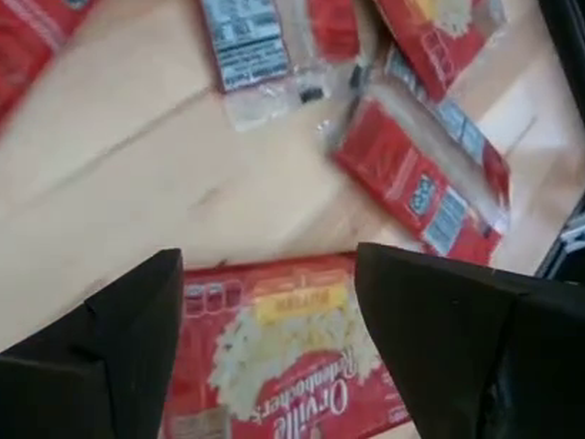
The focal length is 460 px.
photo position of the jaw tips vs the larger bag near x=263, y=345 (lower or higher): higher
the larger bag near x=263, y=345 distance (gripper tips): 139 millimeters
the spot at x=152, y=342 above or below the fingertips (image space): below
